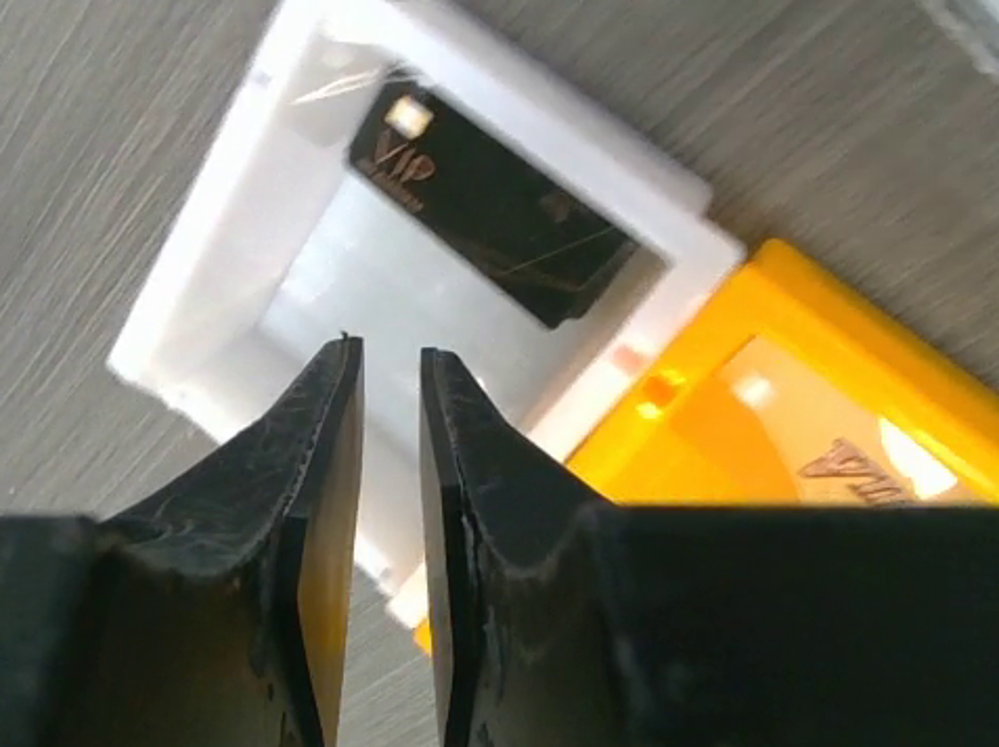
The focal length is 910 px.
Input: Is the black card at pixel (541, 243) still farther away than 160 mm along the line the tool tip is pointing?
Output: no
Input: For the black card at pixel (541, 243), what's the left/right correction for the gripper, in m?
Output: 0.045 m to the right to line up with the black card at pixel (541, 243).
